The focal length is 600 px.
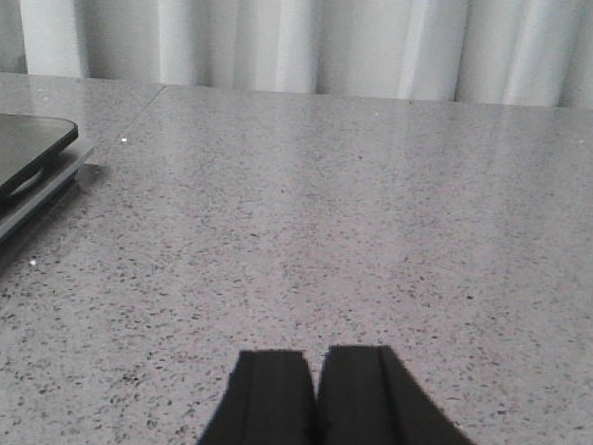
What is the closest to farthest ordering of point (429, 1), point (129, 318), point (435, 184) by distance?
point (129, 318) < point (435, 184) < point (429, 1)

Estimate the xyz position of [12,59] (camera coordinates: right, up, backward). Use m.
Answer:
(-0.328, 0.189, -0.706)

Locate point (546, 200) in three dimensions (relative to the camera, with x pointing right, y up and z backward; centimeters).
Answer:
(17.9, 1.6, -43.1)

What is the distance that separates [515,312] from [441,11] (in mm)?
453

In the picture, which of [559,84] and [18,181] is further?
[559,84]

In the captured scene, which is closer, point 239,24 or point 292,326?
point 292,326

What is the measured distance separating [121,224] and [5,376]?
0.136m

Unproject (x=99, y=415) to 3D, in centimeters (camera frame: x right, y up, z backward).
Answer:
(-7.2, -7.0, -21.9)

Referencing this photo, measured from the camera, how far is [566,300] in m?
0.310

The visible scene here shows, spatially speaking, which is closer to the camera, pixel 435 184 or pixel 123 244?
pixel 123 244

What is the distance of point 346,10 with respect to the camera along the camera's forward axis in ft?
2.201

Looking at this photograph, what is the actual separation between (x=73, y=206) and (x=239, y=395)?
313 mm

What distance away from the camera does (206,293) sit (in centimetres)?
29.6

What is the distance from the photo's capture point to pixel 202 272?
1.028ft

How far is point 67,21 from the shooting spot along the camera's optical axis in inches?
25.53

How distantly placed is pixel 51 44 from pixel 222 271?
0.472m

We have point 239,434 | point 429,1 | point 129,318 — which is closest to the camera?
point 239,434

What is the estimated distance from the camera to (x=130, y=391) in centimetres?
23.0

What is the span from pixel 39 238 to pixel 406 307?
203 millimetres

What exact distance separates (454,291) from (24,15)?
0.577 metres

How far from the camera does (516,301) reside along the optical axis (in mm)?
305

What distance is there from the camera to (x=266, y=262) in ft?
1.072

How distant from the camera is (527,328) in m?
0.285
